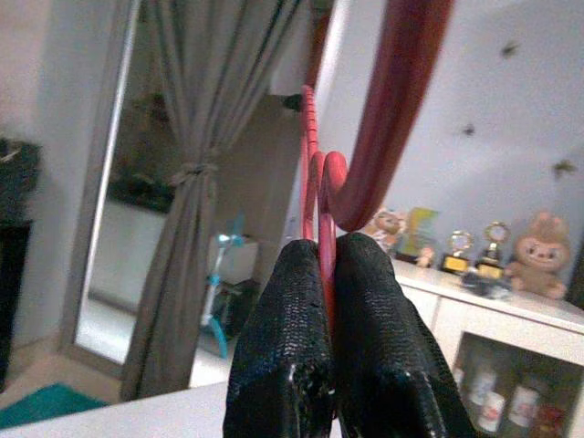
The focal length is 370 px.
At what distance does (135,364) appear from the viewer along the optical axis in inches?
48.34

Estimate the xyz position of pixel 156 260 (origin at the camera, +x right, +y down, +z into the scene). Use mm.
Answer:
(-459, 154, 1230)

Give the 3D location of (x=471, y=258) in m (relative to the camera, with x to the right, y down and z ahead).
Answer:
(0.530, 0.130, 1.077)

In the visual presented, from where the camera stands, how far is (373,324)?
6.2 centimetres

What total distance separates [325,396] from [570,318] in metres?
0.990

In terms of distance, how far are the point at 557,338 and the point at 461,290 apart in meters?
0.201

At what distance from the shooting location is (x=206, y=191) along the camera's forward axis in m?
1.245

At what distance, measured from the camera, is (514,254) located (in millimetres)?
1015

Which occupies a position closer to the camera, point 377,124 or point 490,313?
point 377,124

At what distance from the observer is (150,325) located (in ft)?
4.041

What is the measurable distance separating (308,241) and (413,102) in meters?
0.045

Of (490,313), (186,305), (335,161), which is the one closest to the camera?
(335,161)

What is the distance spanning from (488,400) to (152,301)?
1.009 metres

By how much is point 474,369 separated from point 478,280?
21.5 cm

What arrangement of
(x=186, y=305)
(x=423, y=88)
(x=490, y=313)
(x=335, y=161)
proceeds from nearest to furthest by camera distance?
(x=423, y=88) → (x=335, y=161) → (x=490, y=313) → (x=186, y=305)

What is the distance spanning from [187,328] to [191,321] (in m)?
0.026

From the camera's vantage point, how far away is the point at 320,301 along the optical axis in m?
0.068

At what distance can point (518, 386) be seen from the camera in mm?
842

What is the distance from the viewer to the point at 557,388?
2.619ft

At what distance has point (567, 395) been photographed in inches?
30.63

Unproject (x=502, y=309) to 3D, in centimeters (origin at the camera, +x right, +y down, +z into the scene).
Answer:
(45.6, 20.6, 78.8)

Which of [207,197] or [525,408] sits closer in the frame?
[525,408]

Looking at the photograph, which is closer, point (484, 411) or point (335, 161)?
point (335, 161)
